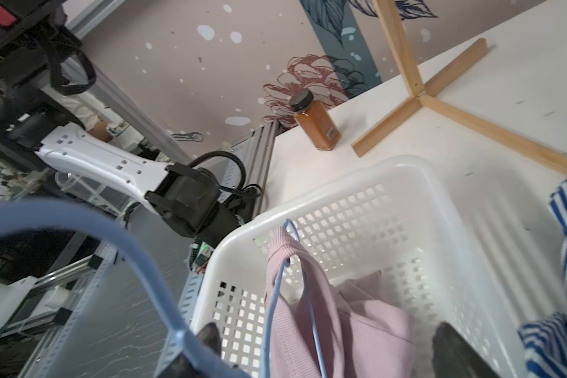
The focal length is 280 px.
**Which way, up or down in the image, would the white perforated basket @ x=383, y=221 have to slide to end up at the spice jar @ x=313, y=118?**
Up

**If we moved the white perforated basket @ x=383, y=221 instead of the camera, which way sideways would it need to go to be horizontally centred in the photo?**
Left

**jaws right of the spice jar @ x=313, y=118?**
Yes

